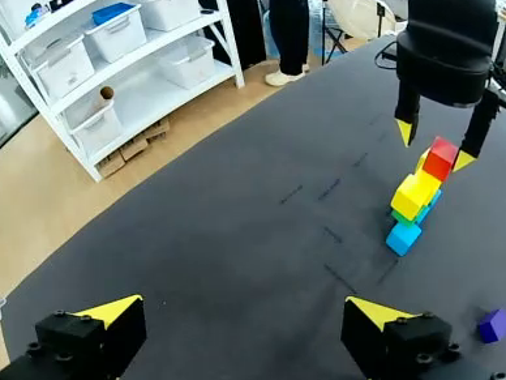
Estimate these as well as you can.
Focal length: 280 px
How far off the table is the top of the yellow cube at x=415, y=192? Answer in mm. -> 89 mm.
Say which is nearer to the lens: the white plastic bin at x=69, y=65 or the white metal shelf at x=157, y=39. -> The white plastic bin.
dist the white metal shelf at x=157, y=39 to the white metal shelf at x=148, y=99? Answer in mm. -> 456 mm.
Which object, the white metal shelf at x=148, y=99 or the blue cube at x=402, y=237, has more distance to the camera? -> The white metal shelf.
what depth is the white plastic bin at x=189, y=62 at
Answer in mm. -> 1405 mm.
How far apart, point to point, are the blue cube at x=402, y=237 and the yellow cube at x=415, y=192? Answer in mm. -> 63 mm.
